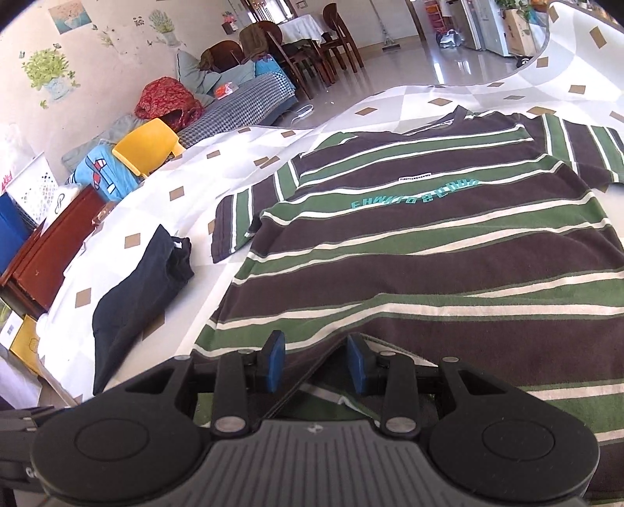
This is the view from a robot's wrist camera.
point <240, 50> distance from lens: 1.88 metres
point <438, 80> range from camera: 1.59 metres
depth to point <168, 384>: 0.07 metres
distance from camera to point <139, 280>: 0.42 metres
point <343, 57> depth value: 2.64 metres
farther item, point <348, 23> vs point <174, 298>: Point <348, 23>
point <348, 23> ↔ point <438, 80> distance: 3.01 metres
